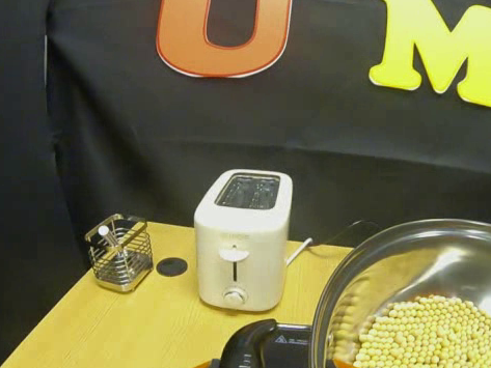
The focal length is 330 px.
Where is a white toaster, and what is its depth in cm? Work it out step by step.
Location: (242, 214)
Opposite edges: (196, 235), (285, 243)
Size in pixels = √((285 − 196)² + (243 − 235)²) = 89 px
Physical size ≈ 11.4 cm
Distance from the camera = focal length × physical size ÷ size in pixels = 330 × 11.4 ÷ 89 = 42.3 cm
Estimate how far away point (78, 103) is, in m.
0.595
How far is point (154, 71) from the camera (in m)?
0.587
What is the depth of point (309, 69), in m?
0.611
